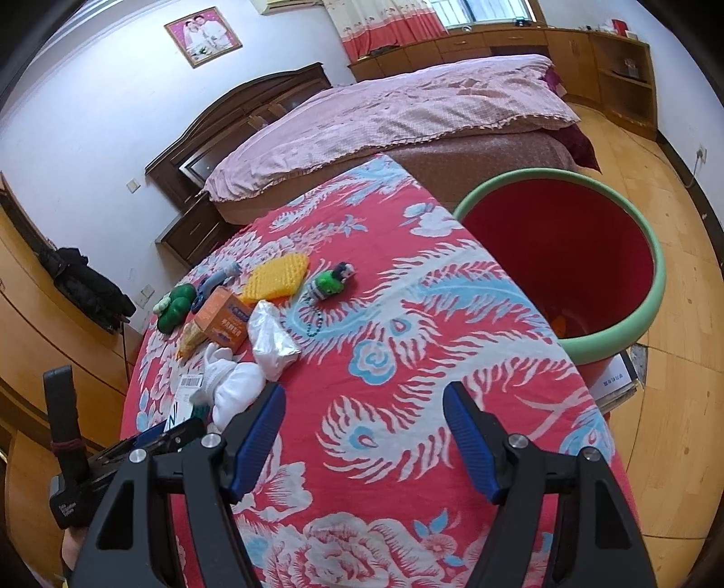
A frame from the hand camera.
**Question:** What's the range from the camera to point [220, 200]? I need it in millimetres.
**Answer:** 1423 millimetres

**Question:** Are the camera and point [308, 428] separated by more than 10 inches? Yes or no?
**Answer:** no

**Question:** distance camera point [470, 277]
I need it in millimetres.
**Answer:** 193 millimetres

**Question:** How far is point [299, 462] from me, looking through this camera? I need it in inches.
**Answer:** 6 inches

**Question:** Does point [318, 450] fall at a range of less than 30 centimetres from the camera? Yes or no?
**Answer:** yes

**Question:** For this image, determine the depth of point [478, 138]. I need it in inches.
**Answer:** 21 inches

